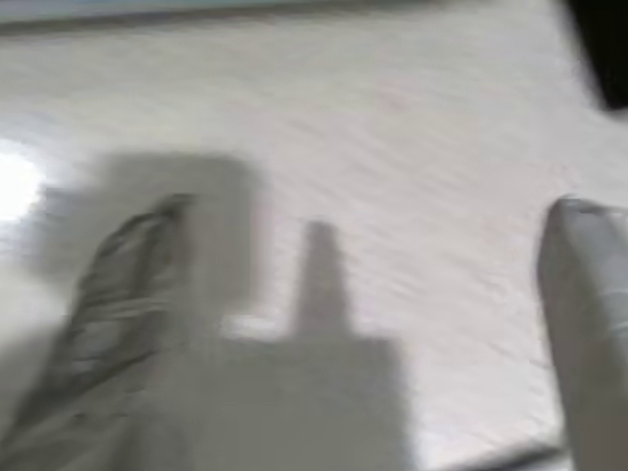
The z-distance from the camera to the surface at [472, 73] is 371 millimetres.
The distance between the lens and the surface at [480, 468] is 330 millimetres.
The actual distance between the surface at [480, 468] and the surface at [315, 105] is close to 133 millimetres.
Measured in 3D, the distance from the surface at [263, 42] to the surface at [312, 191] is 56 millimetres.
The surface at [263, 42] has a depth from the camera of 361 millimetres.
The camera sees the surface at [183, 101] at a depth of 350 millimetres.
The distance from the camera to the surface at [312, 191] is 349 millimetres.
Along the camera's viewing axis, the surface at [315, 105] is 358 millimetres out.
